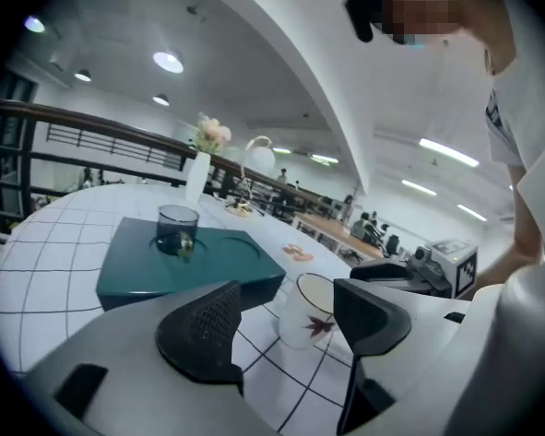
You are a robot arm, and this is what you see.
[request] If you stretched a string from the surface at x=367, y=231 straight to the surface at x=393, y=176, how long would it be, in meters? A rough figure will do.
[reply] I get 4.79 m.
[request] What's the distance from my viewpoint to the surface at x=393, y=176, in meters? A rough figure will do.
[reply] Roughly 4.14 m from the viewpoint.
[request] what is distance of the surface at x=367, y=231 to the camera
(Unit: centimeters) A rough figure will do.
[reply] Somewhere near 141 cm.
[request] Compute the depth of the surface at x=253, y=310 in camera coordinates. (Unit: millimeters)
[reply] Roughly 203 mm from the viewpoint.
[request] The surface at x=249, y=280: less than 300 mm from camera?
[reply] Yes.
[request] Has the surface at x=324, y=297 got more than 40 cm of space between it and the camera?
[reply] No.
